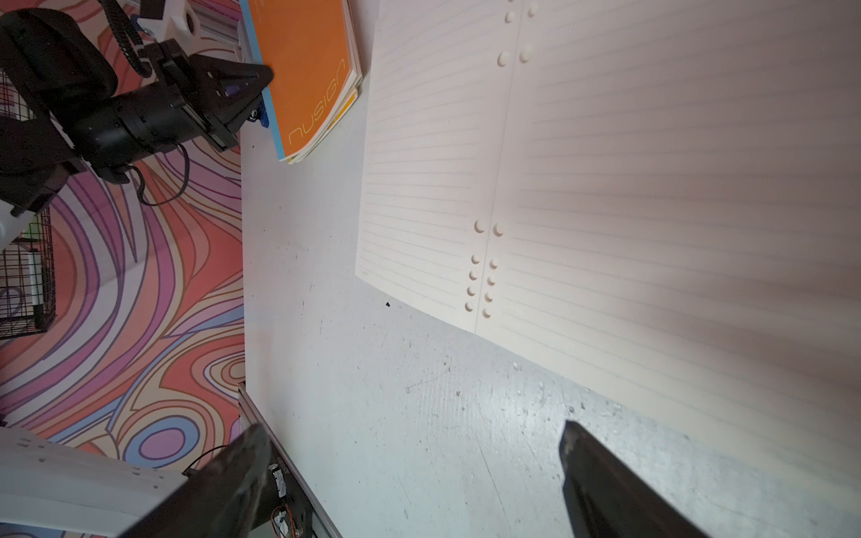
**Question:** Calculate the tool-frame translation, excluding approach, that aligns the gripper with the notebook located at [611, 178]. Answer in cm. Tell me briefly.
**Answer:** You'd move 8.6 cm right and 6.1 cm up.

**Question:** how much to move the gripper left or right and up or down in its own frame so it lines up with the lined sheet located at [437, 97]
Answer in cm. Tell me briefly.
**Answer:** The gripper should go 1.2 cm right and 9.4 cm up.

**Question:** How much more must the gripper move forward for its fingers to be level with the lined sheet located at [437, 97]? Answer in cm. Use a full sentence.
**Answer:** Only counting the approach direction, the lined sheet located at [437, 97] is forward of the fingertip plane by 17.8 cm.

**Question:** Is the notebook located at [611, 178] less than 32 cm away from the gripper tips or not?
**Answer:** yes

